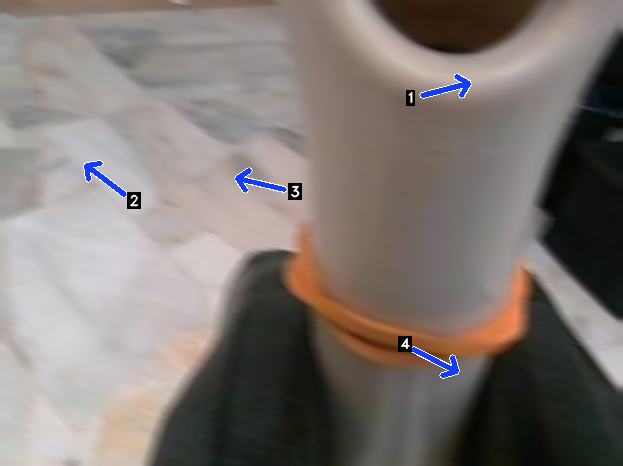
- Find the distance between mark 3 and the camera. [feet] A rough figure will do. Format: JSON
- {"value_ft": 4}
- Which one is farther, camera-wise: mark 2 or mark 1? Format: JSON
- {"value": "mark 2"}
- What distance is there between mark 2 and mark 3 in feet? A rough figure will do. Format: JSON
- {"value_ft": 1}
